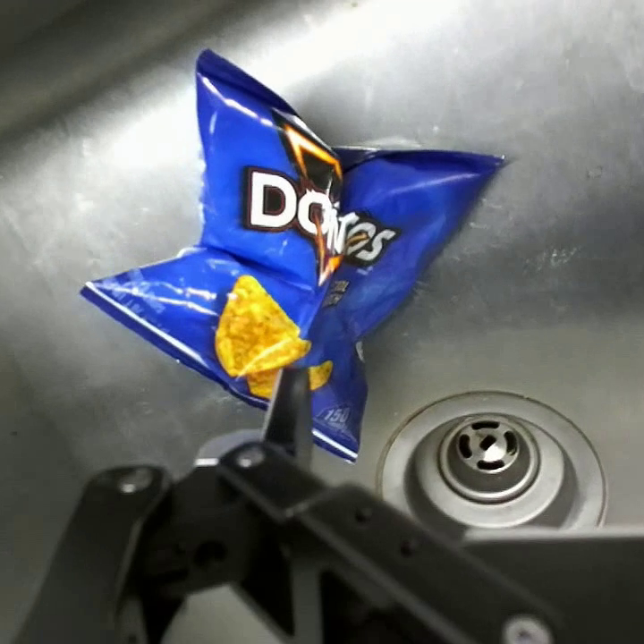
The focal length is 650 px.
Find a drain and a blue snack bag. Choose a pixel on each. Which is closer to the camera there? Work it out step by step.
Drain: at (490, 466), depth ≈ 34.5 cm
Blue snack bag: at (332, 222), depth ≈ 24.7 cm
Compare the depths: 24.7 < 34.5
Closer: blue snack bag
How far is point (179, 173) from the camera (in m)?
0.30
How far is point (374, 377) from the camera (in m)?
0.32
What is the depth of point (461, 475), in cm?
35.3
